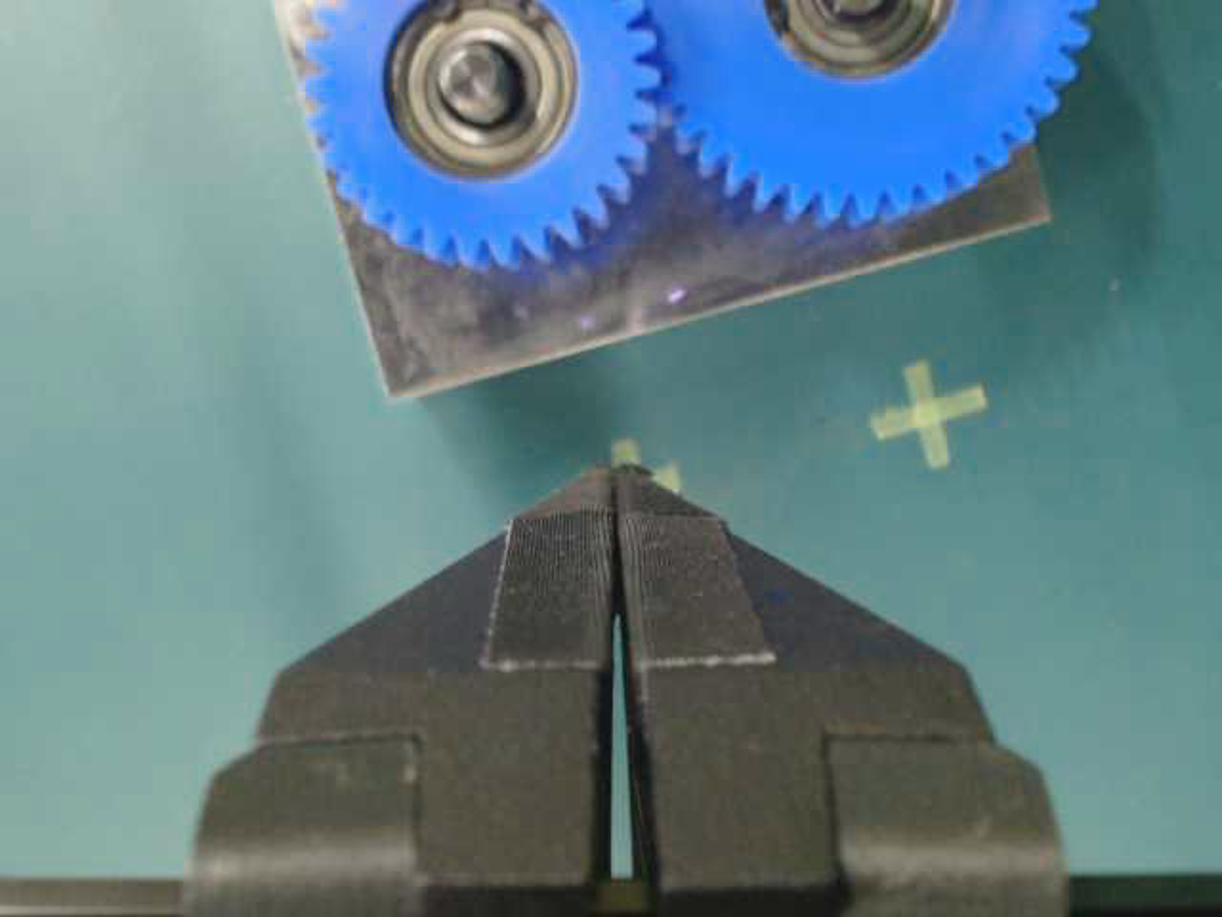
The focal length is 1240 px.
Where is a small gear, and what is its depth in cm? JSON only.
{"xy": [478, 123], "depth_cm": 21.8}
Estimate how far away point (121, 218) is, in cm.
29.2
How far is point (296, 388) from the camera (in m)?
0.29
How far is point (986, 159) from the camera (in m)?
0.22
